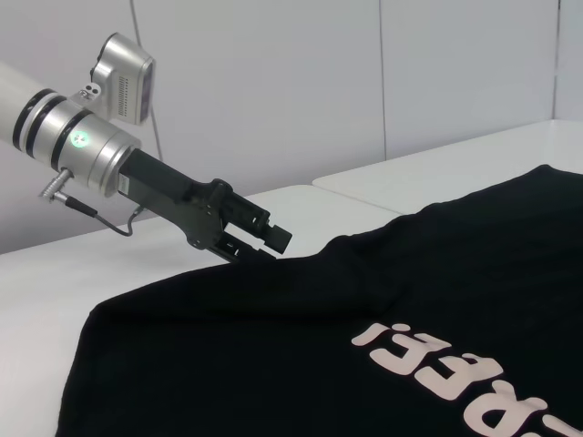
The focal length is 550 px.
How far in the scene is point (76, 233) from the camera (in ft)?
2.58

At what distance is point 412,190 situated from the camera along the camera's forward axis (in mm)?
767

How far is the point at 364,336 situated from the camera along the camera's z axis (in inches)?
16.16

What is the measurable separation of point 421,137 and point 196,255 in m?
0.56

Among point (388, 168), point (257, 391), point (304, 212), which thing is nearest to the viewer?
point (257, 391)

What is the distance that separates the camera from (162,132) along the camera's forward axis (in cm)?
81.0

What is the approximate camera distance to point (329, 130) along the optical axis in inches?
36.63

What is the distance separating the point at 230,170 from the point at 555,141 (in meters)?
0.56

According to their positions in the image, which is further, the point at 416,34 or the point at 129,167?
the point at 416,34

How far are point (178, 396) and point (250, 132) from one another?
0.57m

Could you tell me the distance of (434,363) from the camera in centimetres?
36.6

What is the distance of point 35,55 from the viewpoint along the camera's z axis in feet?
2.34

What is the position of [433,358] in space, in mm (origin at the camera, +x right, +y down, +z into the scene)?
(91, 93, 372)

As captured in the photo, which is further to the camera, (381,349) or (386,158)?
(386,158)

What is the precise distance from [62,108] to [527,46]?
0.90 metres

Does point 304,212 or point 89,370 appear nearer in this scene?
point 89,370

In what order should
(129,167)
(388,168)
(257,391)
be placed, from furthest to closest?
(388,168)
(129,167)
(257,391)

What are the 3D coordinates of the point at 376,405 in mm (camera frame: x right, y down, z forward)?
(48, 112, 335)

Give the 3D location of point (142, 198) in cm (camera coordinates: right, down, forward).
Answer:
(-13.6, -1.8, 48.7)

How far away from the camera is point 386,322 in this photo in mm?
427

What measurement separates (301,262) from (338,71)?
477 millimetres

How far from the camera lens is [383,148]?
38.89 inches

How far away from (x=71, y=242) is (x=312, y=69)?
45.2cm
